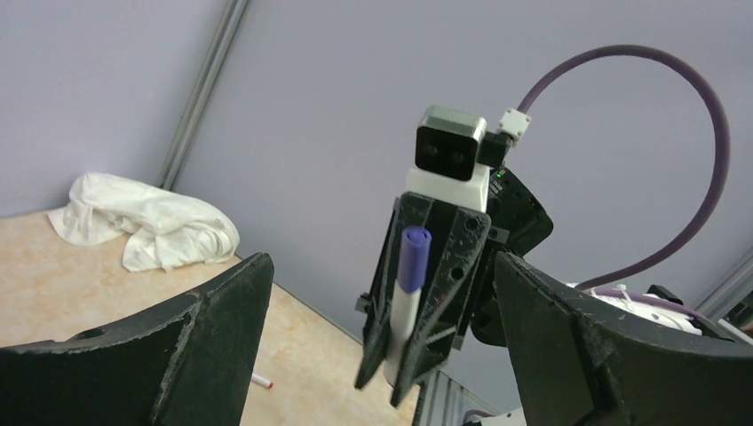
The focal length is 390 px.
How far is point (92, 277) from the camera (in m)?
0.565
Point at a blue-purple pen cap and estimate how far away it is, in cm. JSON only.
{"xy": [416, 235], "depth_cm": 16.8}
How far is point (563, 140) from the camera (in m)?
0.657
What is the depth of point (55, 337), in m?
0.466
